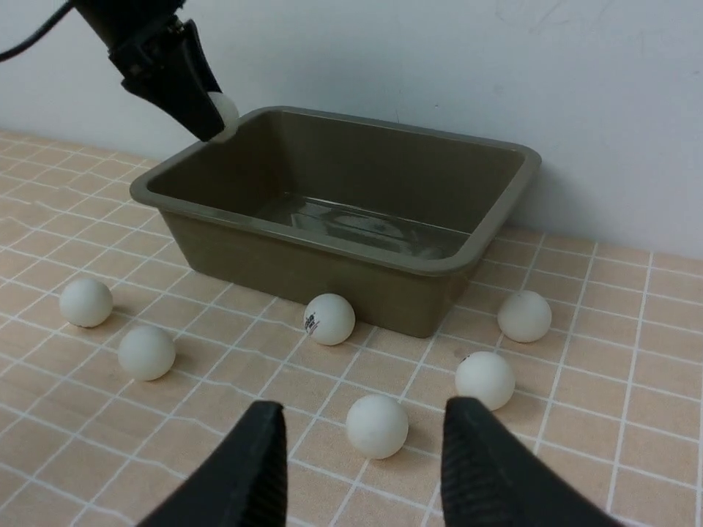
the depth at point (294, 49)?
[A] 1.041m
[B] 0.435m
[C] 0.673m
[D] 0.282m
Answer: [C] 0.673m
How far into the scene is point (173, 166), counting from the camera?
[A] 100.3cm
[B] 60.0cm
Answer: [B] 60.0cm
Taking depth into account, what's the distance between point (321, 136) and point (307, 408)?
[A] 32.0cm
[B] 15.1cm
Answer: [A] 32.0cm
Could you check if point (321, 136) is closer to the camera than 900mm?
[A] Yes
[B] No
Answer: [A] Yes
